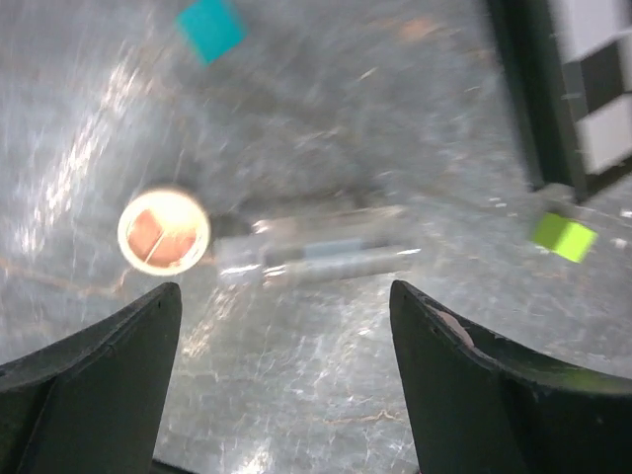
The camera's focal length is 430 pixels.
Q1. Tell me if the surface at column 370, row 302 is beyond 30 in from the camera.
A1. nope

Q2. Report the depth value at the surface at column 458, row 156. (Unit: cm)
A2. ~28.9 cm

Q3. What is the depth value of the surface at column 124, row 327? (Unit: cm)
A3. ~9.8 cm

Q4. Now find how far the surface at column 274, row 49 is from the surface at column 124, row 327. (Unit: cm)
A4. ~18.7 cm

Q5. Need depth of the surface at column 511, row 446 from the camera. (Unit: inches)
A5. ~2.8 in

